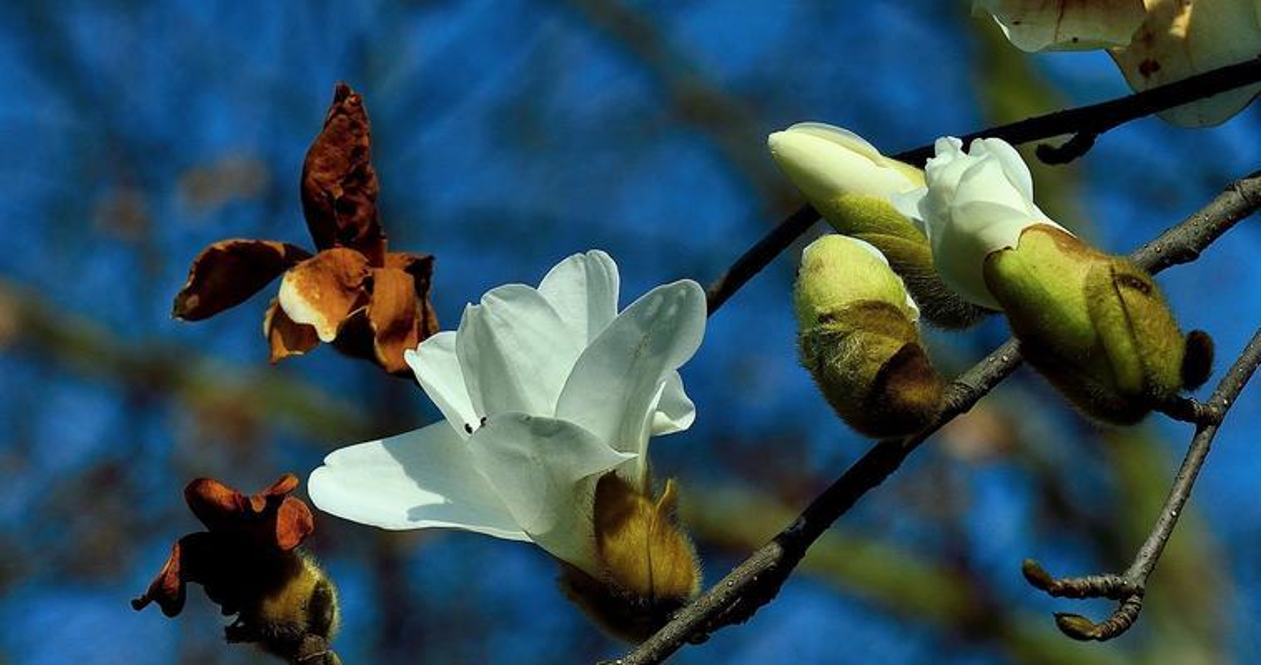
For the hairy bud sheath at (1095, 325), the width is 0.022 m.
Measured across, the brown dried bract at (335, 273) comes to 0.048 m.
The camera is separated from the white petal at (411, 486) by 0.427 m.
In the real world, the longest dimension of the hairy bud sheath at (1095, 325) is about 0.035 m.
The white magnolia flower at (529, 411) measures 0.069 m across.
